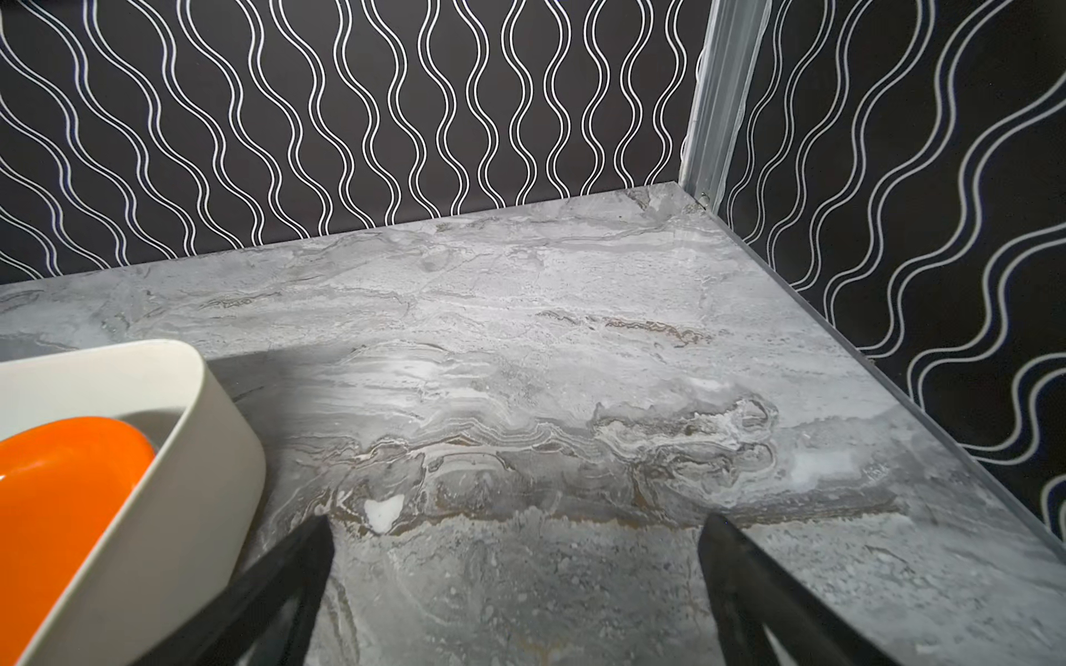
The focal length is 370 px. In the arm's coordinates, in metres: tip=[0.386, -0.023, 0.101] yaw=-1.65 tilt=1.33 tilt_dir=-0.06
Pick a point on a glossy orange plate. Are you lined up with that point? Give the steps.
Glossy orange plate: pixel (75, 463)
Where the gripper would land if it went straight down: (532, 633)
Gap right in the picture ≈ -0.213 m
Gap up in the picture ≈ 0.058 m
Picture right, in the arm's axes = (cos(yaw), sin(yaw)) = (cos(-1.65), sin(-1.65)) = (-0.079, -0.997)
Picture up, in the arm's axes = (-sin(yaw), cos(yaw)) = (0.997, -0.079)
Move = gap right * picture right + gap up * picture up = -0.213 * (-0.079, -0.997) + 0.058 * (0.997, -0.079) = (0.075, 0.208) m
Target = tip + move = (0.386, -0.023) + (0.075, 0.208) = (0.461, 0.185) m
Distance to move = sqrt(0.075^2 + 0.208^2) = 0.221 m
Lined up (within 0.02 m)? 0.221 >= 0.02, so no
